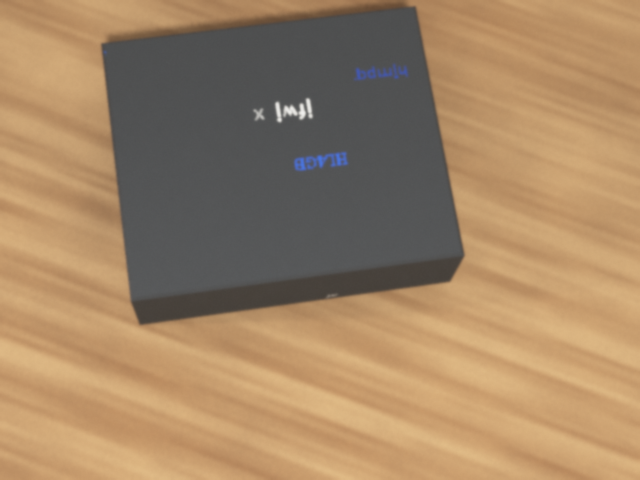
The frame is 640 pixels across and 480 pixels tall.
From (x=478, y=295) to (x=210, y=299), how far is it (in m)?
0.076

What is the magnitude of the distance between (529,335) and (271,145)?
8.8 centimetres

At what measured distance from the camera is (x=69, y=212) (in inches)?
13.72

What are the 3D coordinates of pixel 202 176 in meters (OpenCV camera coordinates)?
(-0.030, -0.016, 0.325)

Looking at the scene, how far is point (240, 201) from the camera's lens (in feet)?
1.060

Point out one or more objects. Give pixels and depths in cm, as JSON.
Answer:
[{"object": "box", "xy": [279, 164], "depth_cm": 32.7}]

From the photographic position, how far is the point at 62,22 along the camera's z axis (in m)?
0.366

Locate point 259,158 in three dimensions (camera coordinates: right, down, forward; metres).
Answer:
(-0.016, -0.021, 0.327)

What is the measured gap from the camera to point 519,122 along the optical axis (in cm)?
36.3

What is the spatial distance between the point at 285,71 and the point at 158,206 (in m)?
0.050

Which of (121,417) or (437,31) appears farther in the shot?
(437,31)

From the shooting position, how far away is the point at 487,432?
0.336m

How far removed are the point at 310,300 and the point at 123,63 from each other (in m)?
0.081

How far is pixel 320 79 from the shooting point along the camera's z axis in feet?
1.097

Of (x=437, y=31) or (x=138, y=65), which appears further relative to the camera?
(x=437, y=31)

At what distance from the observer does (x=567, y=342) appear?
1.130 ft

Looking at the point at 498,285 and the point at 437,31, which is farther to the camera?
the point at 437,31

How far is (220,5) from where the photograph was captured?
370mm
